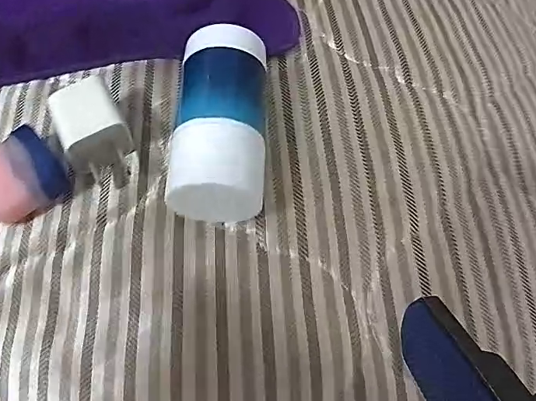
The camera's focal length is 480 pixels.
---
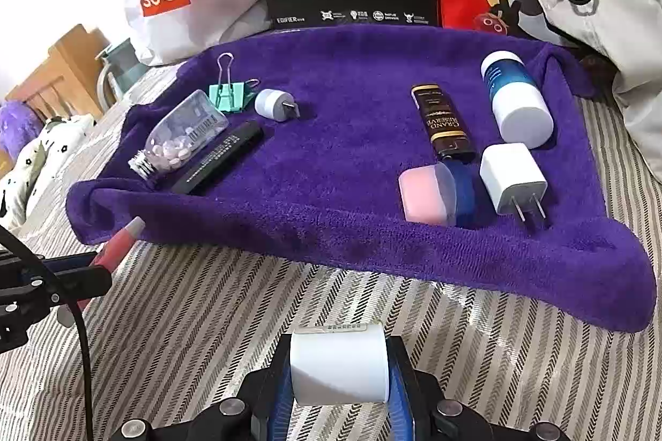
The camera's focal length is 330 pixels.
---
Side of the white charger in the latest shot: right.
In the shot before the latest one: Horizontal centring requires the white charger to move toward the right.
